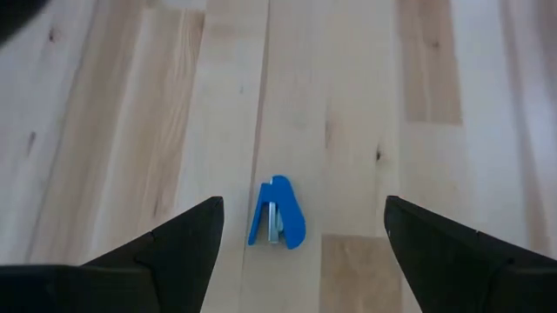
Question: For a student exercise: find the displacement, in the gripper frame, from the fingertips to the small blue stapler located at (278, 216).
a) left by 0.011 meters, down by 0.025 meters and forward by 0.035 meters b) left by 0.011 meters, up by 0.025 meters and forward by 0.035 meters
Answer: a

